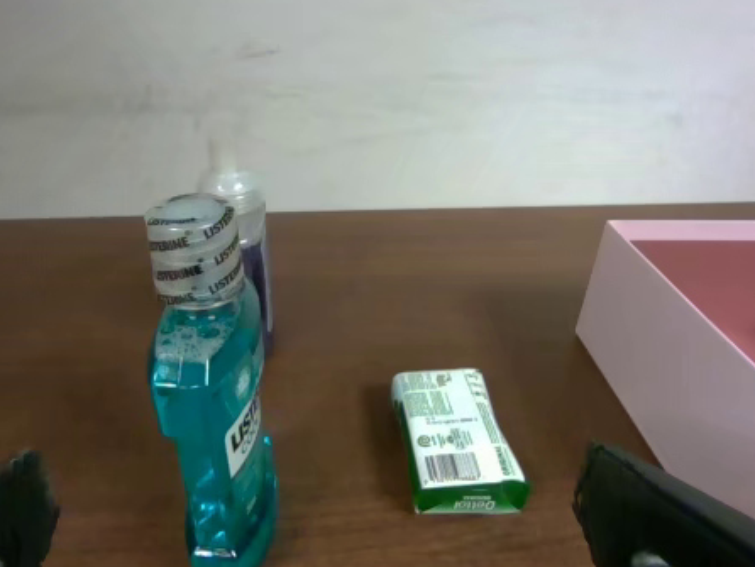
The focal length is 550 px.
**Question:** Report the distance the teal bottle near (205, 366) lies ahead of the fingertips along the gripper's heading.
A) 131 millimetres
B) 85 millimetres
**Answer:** B) 85 millimetres

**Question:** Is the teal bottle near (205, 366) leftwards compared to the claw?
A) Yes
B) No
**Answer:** A) Yes

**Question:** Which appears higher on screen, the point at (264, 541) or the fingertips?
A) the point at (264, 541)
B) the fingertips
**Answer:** B) the fingertips

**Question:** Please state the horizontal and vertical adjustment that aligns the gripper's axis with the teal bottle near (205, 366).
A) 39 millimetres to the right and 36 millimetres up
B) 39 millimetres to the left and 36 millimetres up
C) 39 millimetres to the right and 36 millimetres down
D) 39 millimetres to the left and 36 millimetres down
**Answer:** D) 39 millimetres to the left and 36 millimetres down

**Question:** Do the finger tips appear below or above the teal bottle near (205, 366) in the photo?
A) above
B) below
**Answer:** B) below

